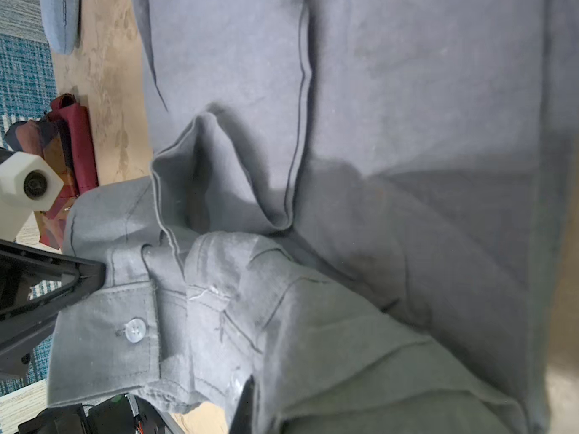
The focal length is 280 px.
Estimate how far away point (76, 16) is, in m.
0.364
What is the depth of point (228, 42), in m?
0.153
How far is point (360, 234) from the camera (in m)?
0.117
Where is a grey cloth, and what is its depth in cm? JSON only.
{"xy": [424, 86], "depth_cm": 9.5}
